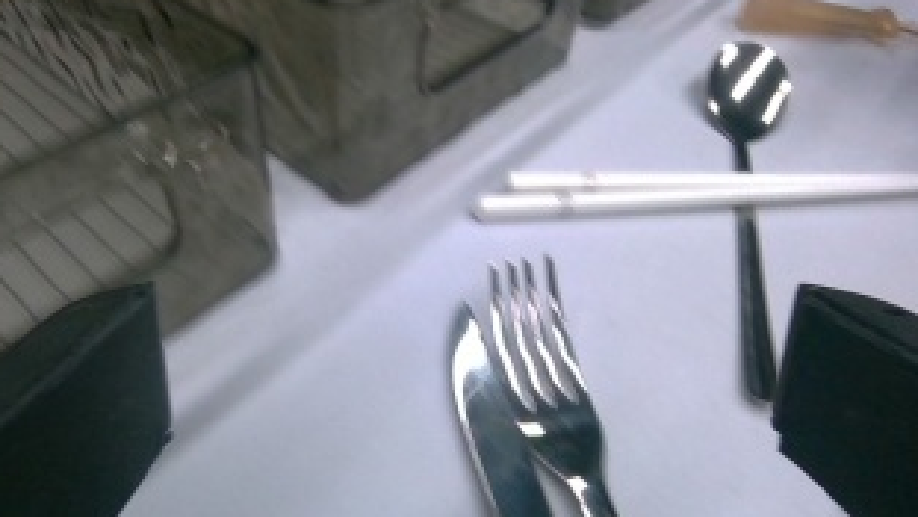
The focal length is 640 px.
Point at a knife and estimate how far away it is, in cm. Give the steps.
Position in the image: (494, 438)
Edge pixels: (480, 475), (531, 457)
Size in the image = √((531 - 480)² + (475 - 457)²) = 54 px
True size ≈ 1.4 cm
Depth = focal length · true size / size in the image = 640 · 1.4 / 54 = 16.6 cm
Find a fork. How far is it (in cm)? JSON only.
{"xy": [556, 415], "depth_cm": 18.0}
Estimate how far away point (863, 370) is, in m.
0.07
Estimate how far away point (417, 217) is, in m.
0.23
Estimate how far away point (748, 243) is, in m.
0.23
